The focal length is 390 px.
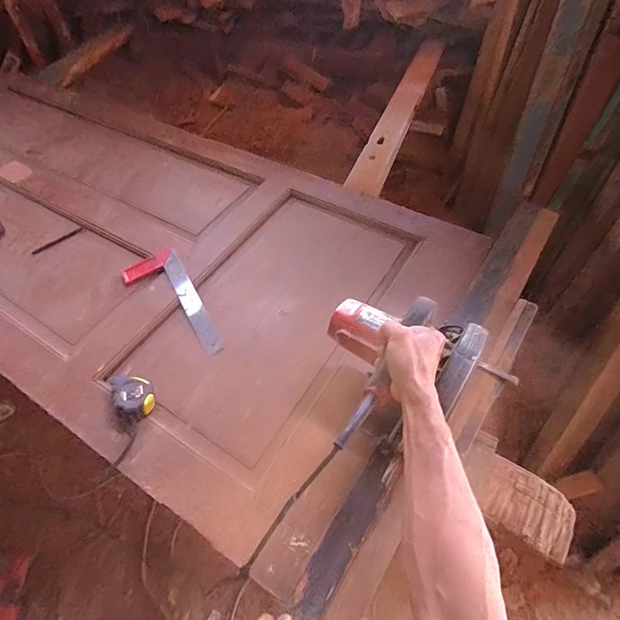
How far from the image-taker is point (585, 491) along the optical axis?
1090mm

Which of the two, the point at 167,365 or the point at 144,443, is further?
the point at 167,365

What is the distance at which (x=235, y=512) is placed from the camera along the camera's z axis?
22.74 inches

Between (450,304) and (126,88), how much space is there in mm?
1813

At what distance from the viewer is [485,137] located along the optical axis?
1.37m

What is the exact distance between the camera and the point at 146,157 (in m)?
1.16

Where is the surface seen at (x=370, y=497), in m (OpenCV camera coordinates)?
(0.087, 0.270, 0.561)

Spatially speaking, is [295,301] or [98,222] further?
[98,222]

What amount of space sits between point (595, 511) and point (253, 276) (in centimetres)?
115.4

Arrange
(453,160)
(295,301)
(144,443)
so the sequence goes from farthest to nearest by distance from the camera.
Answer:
(453,160)
(295,301)
(144,443)

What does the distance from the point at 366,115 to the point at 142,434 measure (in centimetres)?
137.6

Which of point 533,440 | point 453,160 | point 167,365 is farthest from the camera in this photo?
point 453,160

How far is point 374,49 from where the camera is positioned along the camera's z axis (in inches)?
63.21

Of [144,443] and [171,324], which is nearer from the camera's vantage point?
[144,443]

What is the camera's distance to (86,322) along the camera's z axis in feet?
2.62

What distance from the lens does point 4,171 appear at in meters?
1.10

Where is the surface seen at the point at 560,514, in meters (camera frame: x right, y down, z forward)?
(0.403, 0.329, 0.626)

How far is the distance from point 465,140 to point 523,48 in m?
0.31

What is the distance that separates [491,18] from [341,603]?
1.63 meters

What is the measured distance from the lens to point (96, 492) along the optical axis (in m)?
1.36

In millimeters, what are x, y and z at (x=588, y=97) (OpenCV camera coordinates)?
(799, -608, 1115)

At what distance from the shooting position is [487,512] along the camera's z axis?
0.63 meters

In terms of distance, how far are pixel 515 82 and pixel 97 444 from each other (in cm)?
150.5
